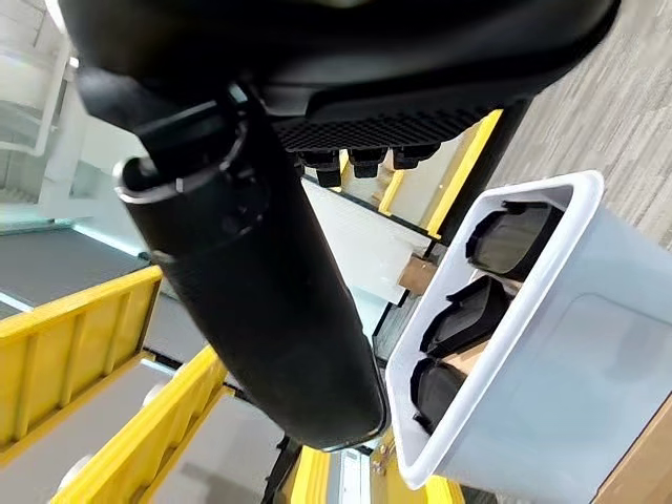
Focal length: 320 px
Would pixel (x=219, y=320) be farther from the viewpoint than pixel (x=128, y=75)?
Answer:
Yes.
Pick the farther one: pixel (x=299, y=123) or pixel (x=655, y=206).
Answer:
Pixel (x=655, y=206).
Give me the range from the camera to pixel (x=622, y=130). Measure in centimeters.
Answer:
About 103.2 cm.
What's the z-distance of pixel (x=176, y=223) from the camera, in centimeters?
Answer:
About 6.3 cm.
